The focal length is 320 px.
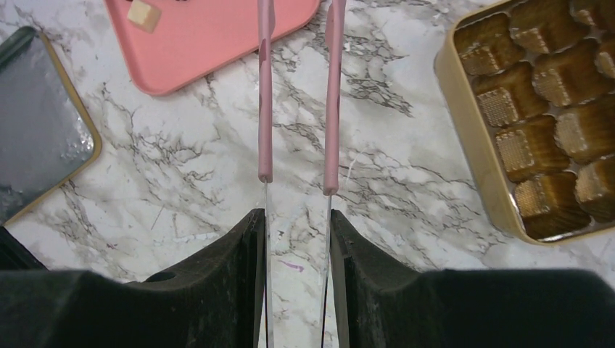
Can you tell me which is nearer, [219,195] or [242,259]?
[242,259]

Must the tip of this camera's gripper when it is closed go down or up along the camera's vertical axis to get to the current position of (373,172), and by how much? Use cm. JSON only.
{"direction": "up", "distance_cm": 2.2}

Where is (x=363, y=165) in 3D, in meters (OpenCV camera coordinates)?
(0.052, -0.010, 0.303)

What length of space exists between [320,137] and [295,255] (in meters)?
0.120

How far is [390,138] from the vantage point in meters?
0.298

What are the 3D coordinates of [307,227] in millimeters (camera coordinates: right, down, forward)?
(-2, 51, 312)

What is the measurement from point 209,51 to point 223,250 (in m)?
0.295

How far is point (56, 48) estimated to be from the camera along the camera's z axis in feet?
1.218

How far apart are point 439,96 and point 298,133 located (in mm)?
137

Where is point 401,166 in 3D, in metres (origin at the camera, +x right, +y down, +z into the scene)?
(0.086, -0.009, 0.296)

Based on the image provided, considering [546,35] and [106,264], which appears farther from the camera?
[106,264]

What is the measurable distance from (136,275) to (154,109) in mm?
185

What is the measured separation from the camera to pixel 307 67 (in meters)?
0.314

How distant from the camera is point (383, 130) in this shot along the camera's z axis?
0.300 meters

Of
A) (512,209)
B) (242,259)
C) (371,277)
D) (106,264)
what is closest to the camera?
(371,277)

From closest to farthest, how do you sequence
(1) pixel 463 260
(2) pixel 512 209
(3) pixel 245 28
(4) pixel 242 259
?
(4) pixel 242 259 → (2) pixel 512 209 → (1) pixel 463 260 → (3) pixel 245 28

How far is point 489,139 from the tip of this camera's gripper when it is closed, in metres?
0.165

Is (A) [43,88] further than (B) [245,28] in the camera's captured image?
Yes

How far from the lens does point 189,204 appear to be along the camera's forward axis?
33.6 centimetres

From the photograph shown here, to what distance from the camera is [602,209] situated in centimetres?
22.5

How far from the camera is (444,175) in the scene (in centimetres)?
28.9

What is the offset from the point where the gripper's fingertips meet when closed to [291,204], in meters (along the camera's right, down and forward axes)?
(-0.013, 0.010, 0.166)

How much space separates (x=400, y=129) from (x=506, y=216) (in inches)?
4.51

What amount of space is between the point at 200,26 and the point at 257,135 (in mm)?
134

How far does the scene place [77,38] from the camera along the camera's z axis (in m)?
0.366

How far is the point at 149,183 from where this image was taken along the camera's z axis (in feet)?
1.133

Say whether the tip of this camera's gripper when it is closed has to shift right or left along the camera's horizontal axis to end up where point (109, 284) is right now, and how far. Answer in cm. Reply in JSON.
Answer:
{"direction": "left", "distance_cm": 1.8}
